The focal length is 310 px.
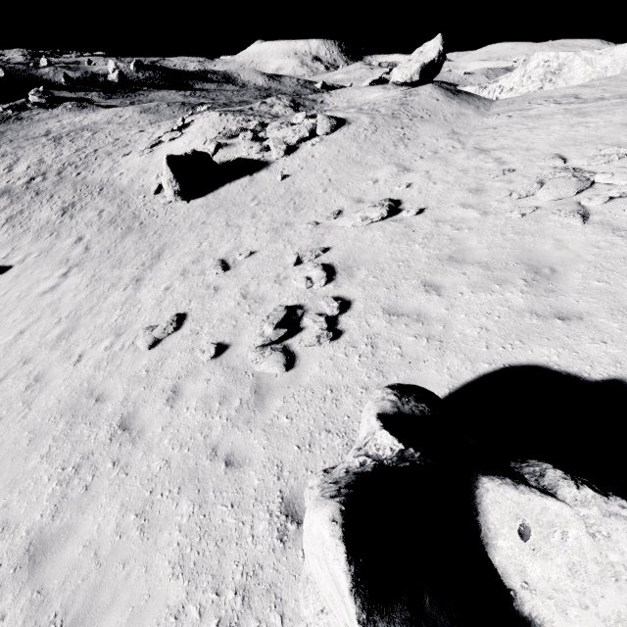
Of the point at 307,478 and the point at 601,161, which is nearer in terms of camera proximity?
the point at 307,478

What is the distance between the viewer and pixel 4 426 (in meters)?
7.37

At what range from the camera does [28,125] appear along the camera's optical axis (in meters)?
38.7

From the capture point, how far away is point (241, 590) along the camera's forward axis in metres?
3.75

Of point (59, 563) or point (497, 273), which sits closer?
point (59, 563)

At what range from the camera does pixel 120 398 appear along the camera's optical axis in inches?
280

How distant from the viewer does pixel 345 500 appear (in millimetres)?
1936

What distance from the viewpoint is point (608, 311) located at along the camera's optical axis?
202 inches

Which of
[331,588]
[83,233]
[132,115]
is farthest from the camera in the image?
[132,115]

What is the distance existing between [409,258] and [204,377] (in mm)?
5773

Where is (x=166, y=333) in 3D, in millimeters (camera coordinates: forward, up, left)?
(8477, -543, 3987)

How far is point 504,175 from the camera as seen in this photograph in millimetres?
10234

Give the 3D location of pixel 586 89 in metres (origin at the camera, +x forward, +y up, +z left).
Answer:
(16.50, 11.78, -14.36)

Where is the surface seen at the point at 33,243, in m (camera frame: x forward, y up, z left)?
(17.09, 3.82, 15.25)

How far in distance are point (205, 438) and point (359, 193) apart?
10.8m

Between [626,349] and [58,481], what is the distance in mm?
9710

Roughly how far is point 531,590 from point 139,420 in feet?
21.9

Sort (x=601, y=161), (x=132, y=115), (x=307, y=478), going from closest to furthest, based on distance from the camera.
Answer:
(x=307, y=478)
(x=601, y=161)
(x=132, y=115)

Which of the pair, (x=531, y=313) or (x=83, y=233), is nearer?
(x=531, y=313)

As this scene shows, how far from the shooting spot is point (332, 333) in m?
6.55

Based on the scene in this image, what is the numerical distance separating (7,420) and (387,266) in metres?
10.0

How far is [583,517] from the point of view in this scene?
1.75 m

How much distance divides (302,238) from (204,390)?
20.7 ft
